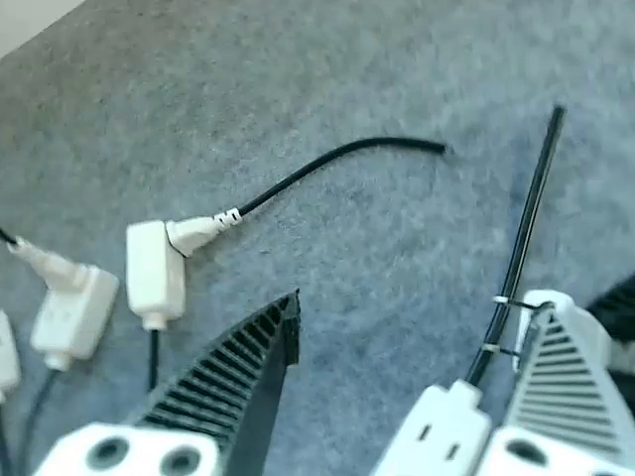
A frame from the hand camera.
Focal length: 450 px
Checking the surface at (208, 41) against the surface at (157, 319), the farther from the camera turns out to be the surface at (208, 41).
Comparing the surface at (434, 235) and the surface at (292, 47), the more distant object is the surface at (292, 47).
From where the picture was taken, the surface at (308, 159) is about 29cm away.
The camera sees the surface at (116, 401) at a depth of 26cm.
